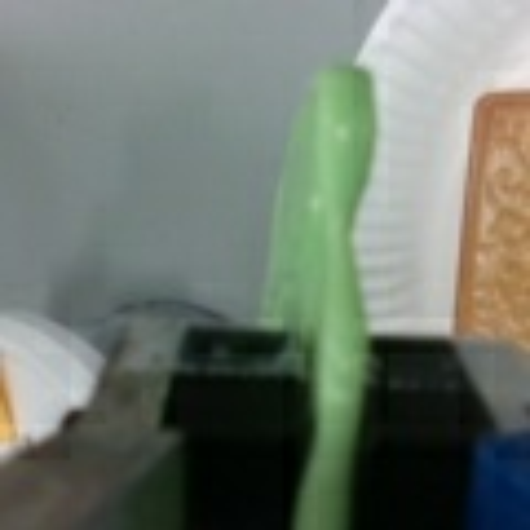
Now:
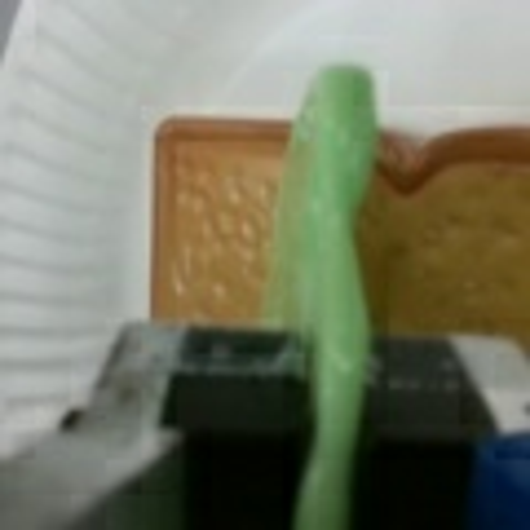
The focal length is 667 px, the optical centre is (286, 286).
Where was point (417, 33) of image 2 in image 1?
out of view
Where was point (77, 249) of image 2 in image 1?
[391, 191]
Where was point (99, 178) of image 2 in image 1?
[412, 141]
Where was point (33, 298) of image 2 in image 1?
[358, 226]
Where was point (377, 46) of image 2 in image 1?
out of view
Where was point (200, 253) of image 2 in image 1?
[507, 178]
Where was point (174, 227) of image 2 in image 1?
[486, 163]
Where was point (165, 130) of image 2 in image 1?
[484, 101]
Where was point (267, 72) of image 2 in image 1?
out of view
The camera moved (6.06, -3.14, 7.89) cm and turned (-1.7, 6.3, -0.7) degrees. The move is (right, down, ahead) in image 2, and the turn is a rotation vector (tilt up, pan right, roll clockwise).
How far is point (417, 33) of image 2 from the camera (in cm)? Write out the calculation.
In image 1: out of view, so can't triangulate
Estimated depth ≈ 11.7 cm
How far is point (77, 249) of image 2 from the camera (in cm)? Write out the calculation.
In image 1: (391, 191)
Lens distortion: small
Without the rotation = (391, 191) rotated by (1.7, -6.3, 0.7) degrees = (318, 173)
Shift in x = 318 - 77 = 241 px
Pixels from centre = 318 - 286 = 32 px
Depth = (focal length · move right - pixels from centre · move ahead) / shift = (667 · 6.06 - 32 · 7.89) / 241 = (4042.02 - 252.48) / 241 = 3789.54 / 241 = 15.7 cm
